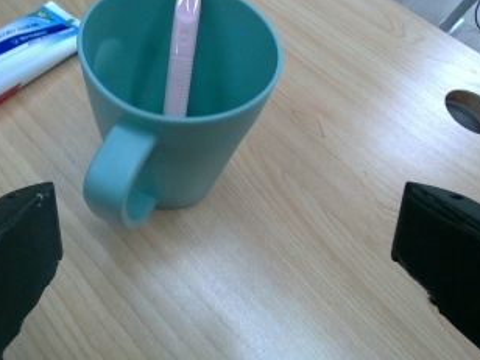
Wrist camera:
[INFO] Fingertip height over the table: 9.9 cm
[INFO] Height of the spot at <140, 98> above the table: 3.0 cm
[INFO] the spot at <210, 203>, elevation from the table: 0.0 cm
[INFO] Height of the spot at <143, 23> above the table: 8.0 cm
